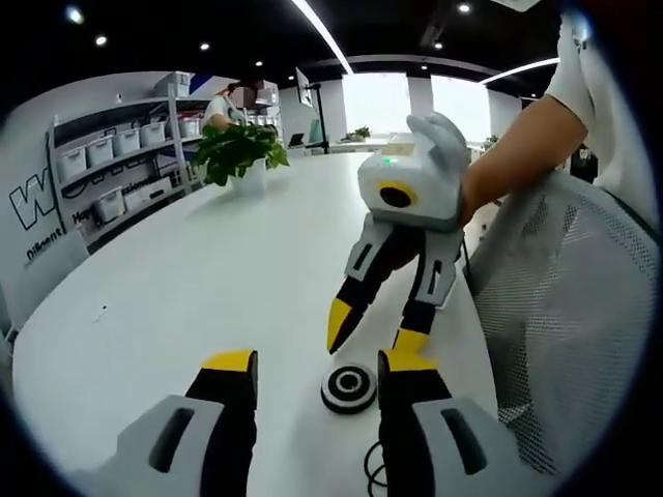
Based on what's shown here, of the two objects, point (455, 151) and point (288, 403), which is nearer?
point (455, 151)

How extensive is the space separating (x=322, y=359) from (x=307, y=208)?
1.376 ft

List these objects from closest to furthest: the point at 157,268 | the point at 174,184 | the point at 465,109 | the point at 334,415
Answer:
the point at 334,415 → the point at 157,268 → the point at 174,184 → the point at 465,109

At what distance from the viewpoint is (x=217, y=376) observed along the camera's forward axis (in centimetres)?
7.6

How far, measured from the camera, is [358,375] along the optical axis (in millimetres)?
151

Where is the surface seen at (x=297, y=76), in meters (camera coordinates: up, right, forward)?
(1.596, -0.264, 1.503)

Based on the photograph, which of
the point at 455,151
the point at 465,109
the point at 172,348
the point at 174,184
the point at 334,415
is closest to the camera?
the point at 455,151

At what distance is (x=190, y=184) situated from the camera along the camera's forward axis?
2064 millimetres

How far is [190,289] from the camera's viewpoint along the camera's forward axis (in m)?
0.294

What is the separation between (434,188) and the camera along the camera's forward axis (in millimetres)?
125

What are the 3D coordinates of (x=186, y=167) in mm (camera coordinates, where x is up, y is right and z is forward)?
(970, -1595, 1997)

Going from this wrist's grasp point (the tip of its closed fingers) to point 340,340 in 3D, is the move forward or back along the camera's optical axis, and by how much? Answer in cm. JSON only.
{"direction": "forward", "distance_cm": 7.0}

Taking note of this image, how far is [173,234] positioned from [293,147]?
1679 millimetres

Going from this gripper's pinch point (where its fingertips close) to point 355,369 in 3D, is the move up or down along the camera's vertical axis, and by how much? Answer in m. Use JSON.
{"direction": "down", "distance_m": 0.035}

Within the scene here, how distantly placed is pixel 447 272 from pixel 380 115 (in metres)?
5.660

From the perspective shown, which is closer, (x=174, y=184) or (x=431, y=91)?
(x=174, y=184)

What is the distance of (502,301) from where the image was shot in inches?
7.34

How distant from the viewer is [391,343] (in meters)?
0.195

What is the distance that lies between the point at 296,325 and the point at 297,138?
2.090 m

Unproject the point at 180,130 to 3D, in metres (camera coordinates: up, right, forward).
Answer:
(1.422, -1.713, 1.855)

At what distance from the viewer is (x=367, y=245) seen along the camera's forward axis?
0.641 feet

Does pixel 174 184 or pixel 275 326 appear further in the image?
pixel 174 184

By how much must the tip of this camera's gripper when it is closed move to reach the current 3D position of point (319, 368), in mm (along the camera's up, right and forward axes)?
(-46, -10, 63)

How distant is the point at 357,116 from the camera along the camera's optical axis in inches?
184.46

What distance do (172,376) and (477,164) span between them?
1.395 feet

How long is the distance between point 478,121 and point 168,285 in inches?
242.46

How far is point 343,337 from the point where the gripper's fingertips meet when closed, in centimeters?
7.3
